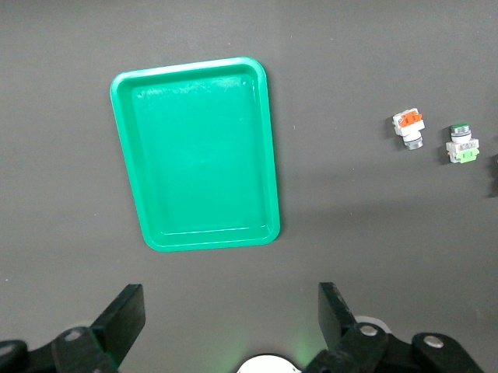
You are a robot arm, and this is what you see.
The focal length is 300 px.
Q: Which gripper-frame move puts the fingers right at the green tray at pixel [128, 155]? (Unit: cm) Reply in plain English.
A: Looks like 21.0 cm to the left, 9.0 cm up and 38.4 cm forward.
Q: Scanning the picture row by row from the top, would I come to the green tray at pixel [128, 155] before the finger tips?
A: Yes.
